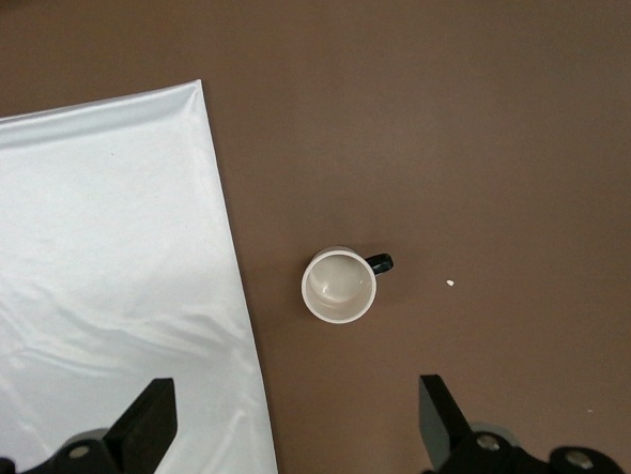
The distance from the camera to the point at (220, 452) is 0.639 metres.
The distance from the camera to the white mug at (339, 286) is 0.607 metres.
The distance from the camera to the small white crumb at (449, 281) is 0.606 metres.
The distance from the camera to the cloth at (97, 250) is 0.618 metres.
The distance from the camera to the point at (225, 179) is 0.603 metres.
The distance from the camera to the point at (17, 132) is 0.603 metres.
